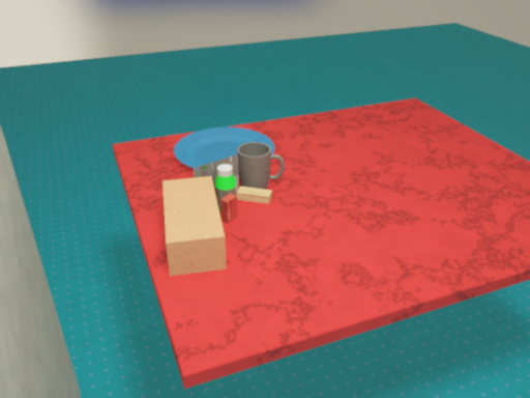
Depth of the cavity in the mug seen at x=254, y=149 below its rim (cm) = 9.0
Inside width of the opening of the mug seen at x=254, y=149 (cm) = 6.7
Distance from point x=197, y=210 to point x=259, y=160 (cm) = 21.7
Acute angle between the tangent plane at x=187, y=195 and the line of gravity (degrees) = 90
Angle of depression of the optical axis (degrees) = 32
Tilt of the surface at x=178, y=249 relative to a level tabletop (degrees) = 90
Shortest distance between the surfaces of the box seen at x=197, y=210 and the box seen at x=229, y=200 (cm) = 1.1
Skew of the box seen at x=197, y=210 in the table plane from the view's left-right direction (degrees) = 79
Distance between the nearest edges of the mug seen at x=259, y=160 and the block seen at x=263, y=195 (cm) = 0.9
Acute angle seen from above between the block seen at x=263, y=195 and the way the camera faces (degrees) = 77
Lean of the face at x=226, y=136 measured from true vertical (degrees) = 72
